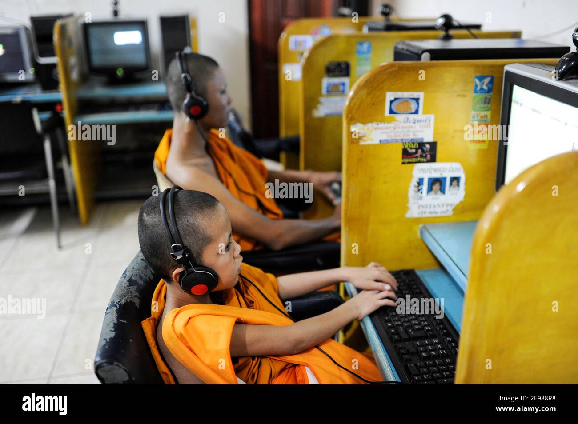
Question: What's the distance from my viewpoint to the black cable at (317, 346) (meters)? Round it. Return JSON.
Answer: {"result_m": 1.5}

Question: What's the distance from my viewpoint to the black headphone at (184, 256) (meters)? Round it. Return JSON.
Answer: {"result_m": 1.4}

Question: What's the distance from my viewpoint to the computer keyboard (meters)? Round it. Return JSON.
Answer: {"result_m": 1.5}

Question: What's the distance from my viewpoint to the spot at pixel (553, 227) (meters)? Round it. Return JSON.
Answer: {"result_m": 1.1}

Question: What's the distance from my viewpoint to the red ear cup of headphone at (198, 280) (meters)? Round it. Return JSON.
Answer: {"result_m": 1.4}

